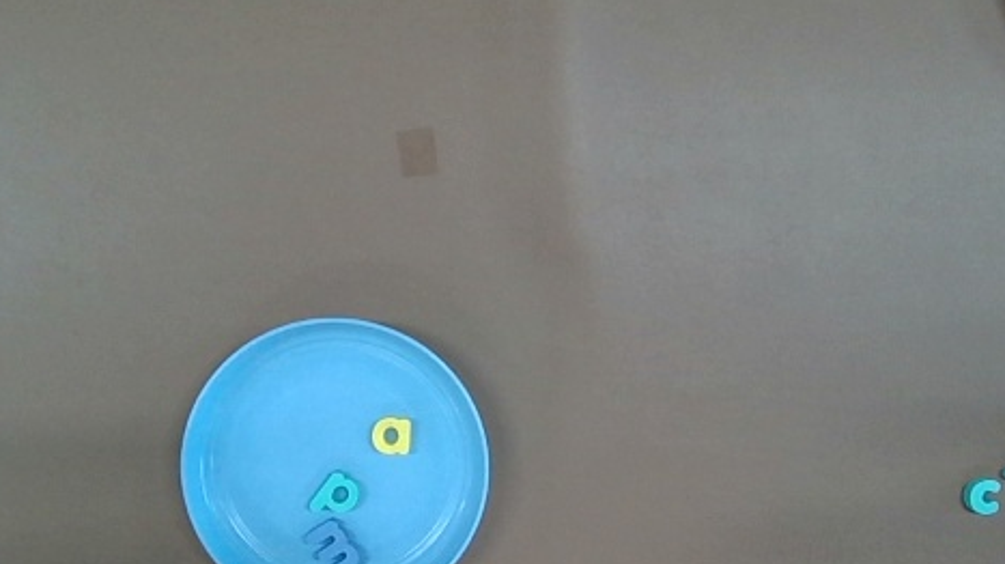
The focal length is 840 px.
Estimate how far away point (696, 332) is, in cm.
56.4
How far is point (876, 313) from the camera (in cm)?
56.7
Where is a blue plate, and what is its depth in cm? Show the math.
Location: (336, 466)
Edge pixels: (181, 468), (487, 468)
Apparent size = 487 - 181 = 306 px
Actual size ≈ 19.7 cm
Distance from the camera = focal length * actual size / apparent size = 840 * 19.7 / 306 = 54.1 cm
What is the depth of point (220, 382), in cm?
53.1
